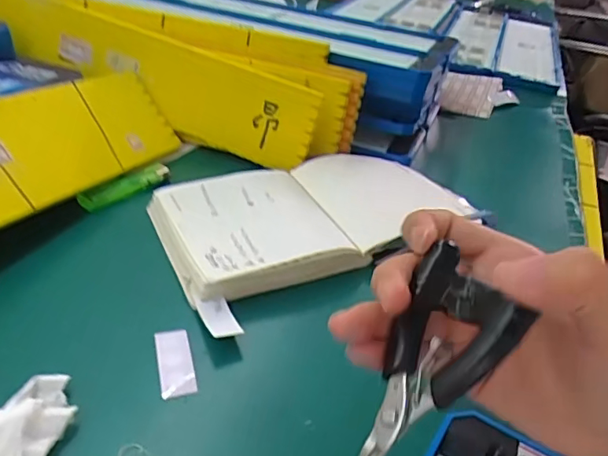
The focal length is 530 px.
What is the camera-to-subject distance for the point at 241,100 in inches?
19.06

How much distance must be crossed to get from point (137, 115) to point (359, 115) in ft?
0.695

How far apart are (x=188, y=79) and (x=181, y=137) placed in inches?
2.15

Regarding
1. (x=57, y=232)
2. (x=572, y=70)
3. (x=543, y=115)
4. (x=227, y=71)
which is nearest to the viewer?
(x=57, y=232)

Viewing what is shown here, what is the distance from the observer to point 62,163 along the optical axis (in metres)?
0.397

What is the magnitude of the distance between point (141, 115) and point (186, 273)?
0.210 meters

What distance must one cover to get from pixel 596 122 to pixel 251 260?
1.031 m

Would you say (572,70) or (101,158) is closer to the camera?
(101,158)

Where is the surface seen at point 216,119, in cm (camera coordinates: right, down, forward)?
(-8.1, -10.1, 49.4)

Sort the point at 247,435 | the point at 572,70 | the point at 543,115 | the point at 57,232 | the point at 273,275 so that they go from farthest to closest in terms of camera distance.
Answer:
the point at 572,70 → the point at 543,115 → the point at 57,232 → the point at 273,275 → the point at 247,435

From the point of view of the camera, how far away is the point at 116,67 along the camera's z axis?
0.509 metres

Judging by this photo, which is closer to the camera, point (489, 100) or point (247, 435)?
point (247, 435)

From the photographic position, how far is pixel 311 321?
350 mm

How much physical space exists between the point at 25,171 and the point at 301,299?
21.2 cm

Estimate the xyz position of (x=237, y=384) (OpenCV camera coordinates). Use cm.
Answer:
(-3.7, 8.7, 29.5)

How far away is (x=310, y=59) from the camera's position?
516mm

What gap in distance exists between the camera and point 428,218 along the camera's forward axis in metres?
0.227

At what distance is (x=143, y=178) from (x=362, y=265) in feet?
0.658

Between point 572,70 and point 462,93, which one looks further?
point 572,70

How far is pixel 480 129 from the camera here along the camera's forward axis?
0.647 m

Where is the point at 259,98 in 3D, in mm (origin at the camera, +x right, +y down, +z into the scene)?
(-40, -117, 478)

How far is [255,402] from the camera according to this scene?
28.6 centimetres

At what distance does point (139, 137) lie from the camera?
18.42 inches
